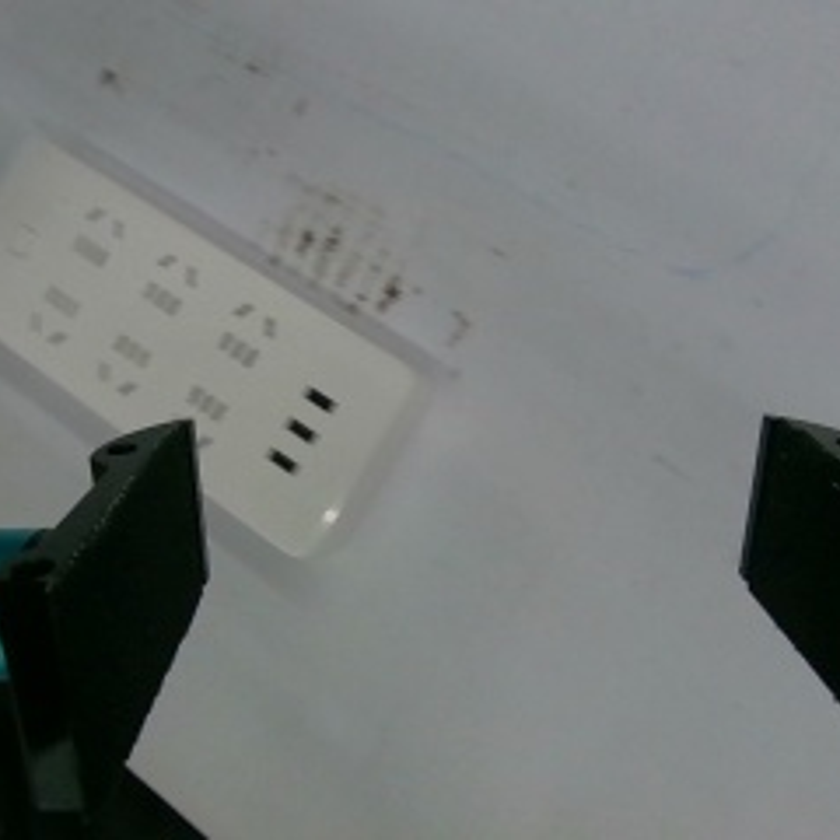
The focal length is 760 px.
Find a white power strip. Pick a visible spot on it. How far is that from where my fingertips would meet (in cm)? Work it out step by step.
Where the fingertips would meet: at (454, 463), depth ≈ 11.2 cm
White power strip: at (169, 337), depth ≈ 31.1 cm
Ahead = object depth − fingertip depth = 31.1 − 11.2 = 19.9 cm
Right of the fingertips ≈ -10.1 cm
Down from the fingertips ≈ -4.0 cm
Straight-line distance = √(ahead² + right² + down²) = √(19.9² + (-10.1)² + (-4.0)²) = 22.7 cm
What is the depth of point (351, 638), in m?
0.313
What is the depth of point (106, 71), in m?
0.359
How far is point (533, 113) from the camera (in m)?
0.306
